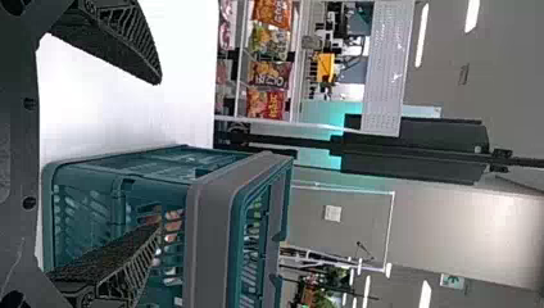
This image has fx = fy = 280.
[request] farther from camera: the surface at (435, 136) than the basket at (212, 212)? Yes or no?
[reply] yes
